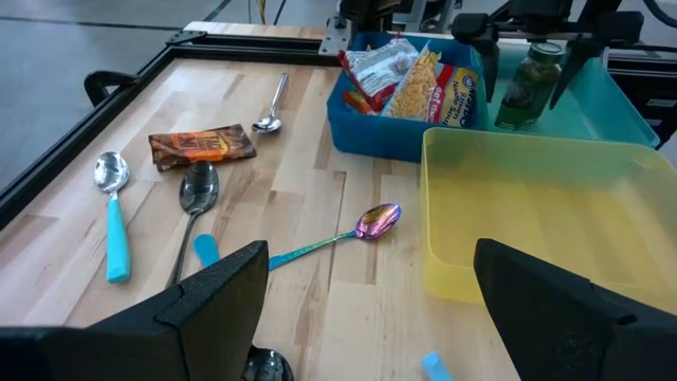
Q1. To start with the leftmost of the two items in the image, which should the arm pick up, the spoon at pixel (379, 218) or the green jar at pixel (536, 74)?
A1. the spoon

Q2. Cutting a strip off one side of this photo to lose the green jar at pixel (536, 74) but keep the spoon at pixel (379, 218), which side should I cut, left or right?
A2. right

